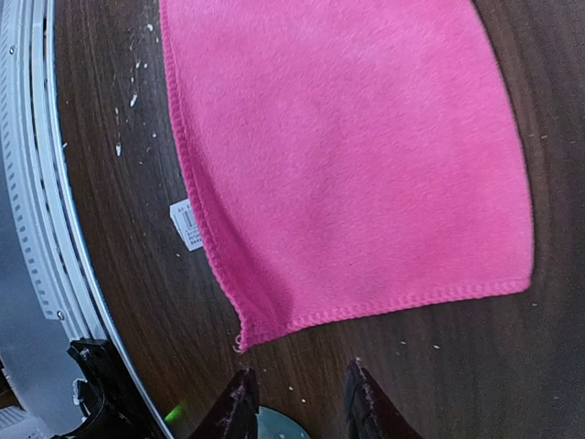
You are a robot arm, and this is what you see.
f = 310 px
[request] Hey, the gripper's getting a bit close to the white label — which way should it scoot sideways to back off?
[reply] right
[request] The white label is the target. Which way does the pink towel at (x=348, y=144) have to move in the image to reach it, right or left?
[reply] left
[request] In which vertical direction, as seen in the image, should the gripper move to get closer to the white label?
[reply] up
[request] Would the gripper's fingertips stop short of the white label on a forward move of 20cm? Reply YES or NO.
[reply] NO.
